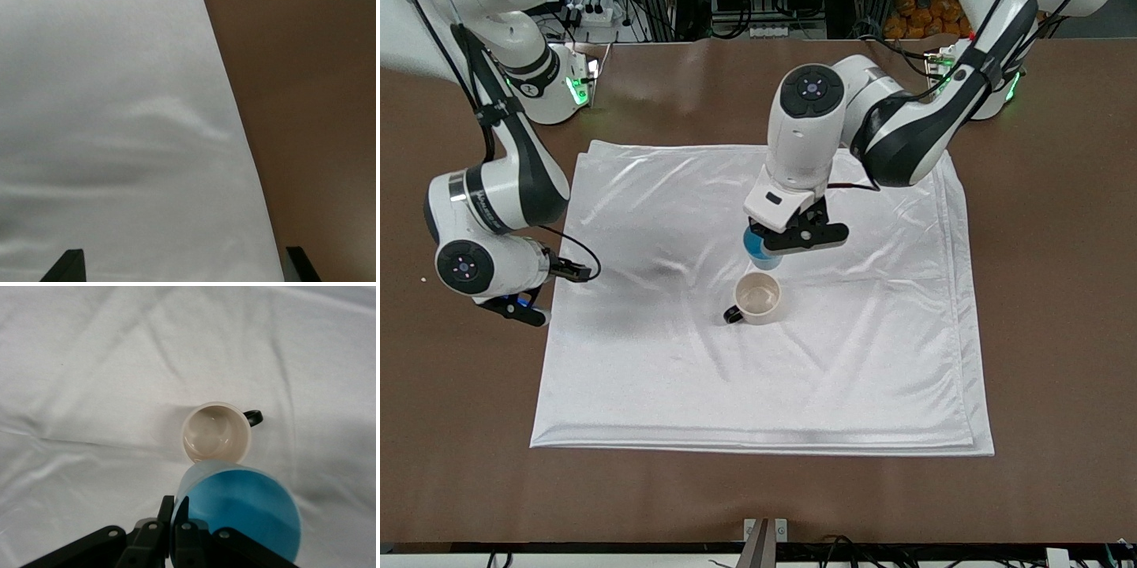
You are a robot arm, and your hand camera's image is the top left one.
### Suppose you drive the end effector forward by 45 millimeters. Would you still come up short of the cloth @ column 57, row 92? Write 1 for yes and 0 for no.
1

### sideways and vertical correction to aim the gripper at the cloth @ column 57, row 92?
97 millimeters to the left / 76 millimeters up

